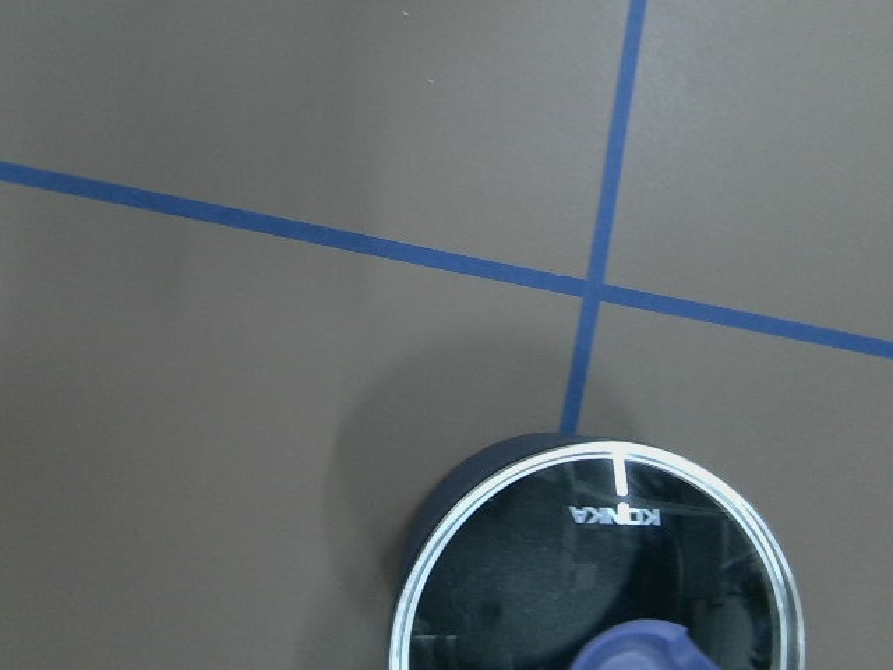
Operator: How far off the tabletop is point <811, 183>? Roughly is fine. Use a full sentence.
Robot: Measured up from the tabletop, point <811, 183> is at 0 cm.
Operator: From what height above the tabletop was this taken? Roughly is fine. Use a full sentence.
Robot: The camera is 35 cm above the tabletop.
